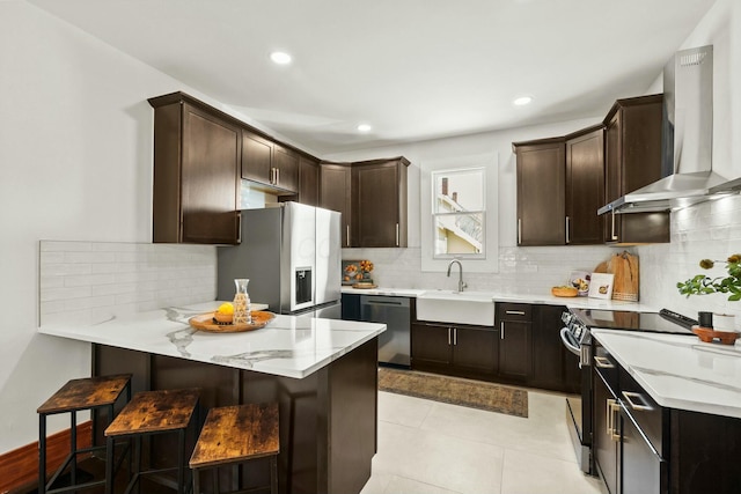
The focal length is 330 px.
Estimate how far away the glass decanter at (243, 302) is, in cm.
192.7
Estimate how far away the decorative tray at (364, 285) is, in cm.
424.6
